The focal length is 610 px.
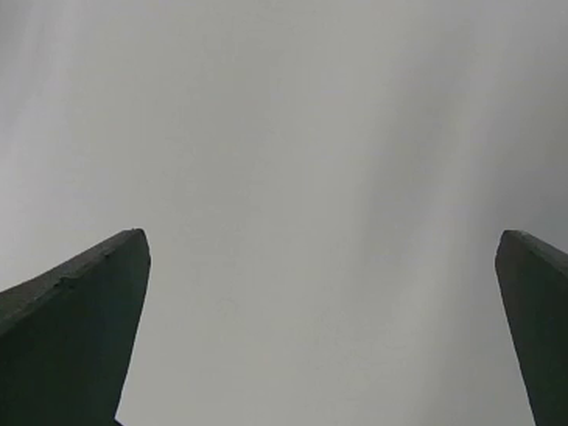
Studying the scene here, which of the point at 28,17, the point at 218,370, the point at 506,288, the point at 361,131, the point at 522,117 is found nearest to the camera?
the point at 506,288

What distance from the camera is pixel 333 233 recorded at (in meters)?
0.319

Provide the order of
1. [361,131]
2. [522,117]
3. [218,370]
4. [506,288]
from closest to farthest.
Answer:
[506,288]
[522,117]
[361,131]
[218,370]

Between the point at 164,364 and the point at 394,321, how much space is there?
170mm

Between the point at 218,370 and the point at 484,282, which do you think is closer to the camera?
the point at 484,282

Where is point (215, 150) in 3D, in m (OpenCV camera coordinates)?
(-0.042, -0.039, 0.373)

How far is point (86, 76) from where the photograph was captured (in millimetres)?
460

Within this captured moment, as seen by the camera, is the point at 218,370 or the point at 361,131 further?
the point at 218,370

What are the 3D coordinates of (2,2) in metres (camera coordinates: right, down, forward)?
(-0.250, -0.188, 0.544)

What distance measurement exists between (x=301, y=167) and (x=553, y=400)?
0.229 meters

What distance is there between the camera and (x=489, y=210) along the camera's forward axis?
0.267m

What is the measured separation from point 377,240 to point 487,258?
5.7 cm

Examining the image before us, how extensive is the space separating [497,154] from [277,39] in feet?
0.480

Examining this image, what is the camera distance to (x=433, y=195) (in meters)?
0.284

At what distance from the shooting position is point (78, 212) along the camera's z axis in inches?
18.12

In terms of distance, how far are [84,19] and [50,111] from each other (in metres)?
0.078

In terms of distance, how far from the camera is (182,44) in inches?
15.53

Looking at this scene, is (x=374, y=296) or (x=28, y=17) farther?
(x=28, y=17)

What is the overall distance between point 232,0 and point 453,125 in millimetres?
168

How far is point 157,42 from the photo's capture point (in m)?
0.409

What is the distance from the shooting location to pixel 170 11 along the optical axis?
0.403 meters

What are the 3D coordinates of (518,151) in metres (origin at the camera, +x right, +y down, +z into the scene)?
(0.102, -0.027, 0.259)

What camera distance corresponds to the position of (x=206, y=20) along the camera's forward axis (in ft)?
1.251
